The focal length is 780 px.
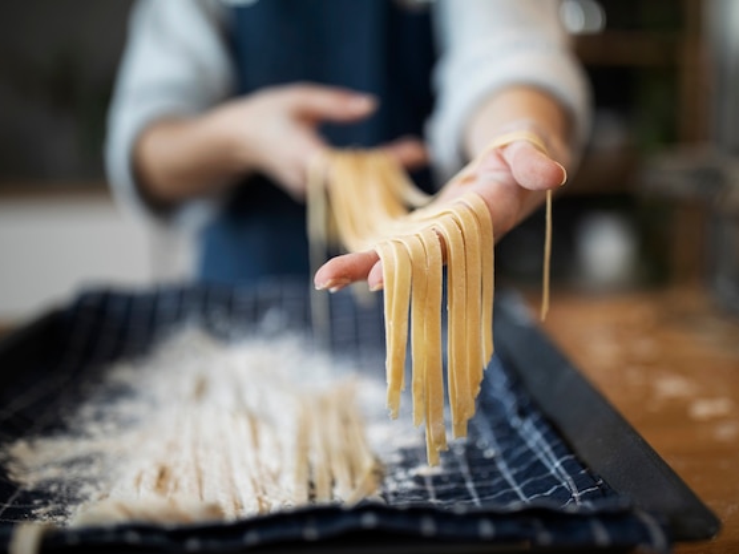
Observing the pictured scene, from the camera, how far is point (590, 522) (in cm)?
42

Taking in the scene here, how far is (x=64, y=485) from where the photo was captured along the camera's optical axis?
63cm

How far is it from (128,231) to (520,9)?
1991 millimetres

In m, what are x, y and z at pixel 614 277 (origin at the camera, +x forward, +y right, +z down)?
(2.64, 0.83, 0.00)

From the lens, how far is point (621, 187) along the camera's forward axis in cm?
264

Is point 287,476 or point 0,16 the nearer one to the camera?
point 287,476

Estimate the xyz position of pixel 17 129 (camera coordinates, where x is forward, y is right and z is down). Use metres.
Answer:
(2.97, -1.33, -0.56)

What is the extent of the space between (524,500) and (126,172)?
88cm

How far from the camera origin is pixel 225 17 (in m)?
1.26

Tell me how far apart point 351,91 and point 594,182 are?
158 centimetres

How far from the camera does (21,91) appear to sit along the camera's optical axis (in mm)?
2937

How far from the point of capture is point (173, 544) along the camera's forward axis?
0.41 meters

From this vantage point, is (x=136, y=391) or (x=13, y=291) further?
(x=13, y=291)

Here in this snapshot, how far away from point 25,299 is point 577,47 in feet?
6.81

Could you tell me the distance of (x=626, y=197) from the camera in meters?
2.74

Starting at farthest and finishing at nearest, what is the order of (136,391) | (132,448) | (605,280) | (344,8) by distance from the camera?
(605,280)
(344,8)
(136,391)
(132,448)

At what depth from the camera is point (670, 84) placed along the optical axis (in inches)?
105

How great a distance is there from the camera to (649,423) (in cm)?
81

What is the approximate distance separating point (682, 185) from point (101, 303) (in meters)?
0.95

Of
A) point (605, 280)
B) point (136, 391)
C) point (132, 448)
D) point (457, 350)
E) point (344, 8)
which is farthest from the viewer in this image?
point (605, 280)

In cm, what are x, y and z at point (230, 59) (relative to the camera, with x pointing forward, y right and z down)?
(128, -23, -36)

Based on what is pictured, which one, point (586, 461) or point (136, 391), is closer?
point (586, 461)

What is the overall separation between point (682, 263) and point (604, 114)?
0.58 m
